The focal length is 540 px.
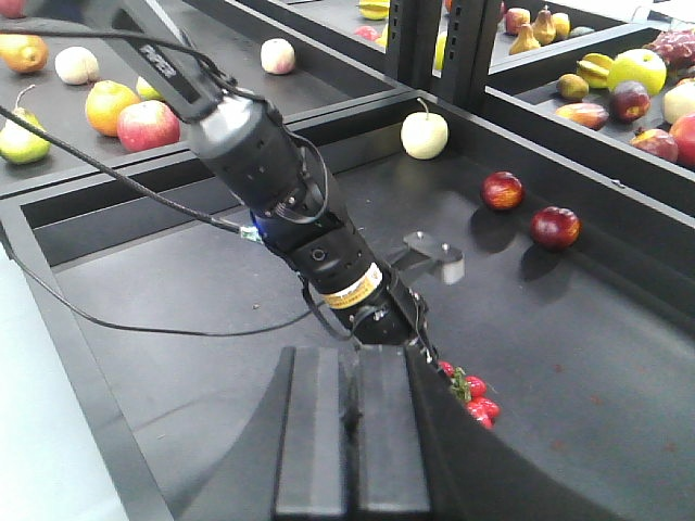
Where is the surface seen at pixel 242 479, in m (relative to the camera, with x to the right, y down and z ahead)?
(-0.015, 0.033, 0.077)

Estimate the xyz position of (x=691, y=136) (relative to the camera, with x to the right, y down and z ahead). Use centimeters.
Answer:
(57.9, -18.3, 90.7)

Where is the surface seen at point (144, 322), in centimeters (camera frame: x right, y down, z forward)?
(-23.1, 9.0, 61.6)

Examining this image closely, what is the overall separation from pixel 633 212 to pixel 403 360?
761 millimetres

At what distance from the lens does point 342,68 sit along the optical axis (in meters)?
1.163

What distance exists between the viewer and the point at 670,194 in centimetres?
81.7

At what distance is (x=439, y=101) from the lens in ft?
3.250

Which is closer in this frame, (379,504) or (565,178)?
(379,504)

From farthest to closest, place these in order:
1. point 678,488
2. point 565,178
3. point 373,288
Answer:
point 565,178, point 678,488, point 373,288

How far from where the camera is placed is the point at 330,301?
0.447 metres

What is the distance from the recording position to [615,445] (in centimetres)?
51.7

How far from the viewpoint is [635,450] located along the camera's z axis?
512mm

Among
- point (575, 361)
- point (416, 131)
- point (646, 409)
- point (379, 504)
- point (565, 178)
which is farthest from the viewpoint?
point (416, 131)

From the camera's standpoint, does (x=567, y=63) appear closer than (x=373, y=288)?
No

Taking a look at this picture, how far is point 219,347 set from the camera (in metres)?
0.590

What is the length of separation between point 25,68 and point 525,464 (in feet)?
4.448

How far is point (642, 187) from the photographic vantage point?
84.6 cm

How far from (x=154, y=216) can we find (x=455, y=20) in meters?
0.588

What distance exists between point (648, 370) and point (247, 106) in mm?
517

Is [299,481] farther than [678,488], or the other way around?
[678,488]

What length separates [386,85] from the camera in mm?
1061

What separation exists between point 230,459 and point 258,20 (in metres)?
1.456

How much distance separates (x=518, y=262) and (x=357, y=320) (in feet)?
1.219
